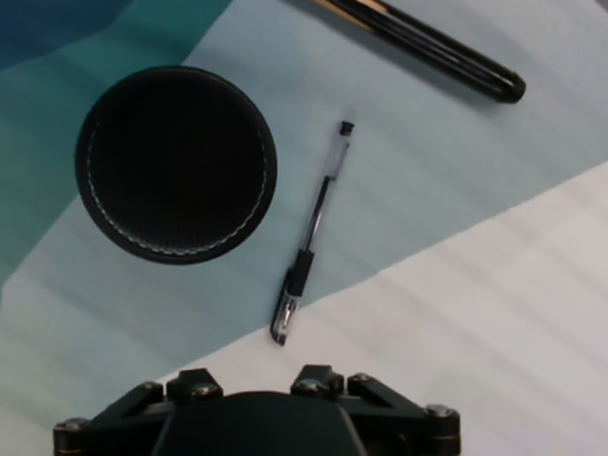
Question: Tell me the width of the pen holder in the real world. Use cm. Reply in plain English.
Answer: It's about 9.0 centimeters across.

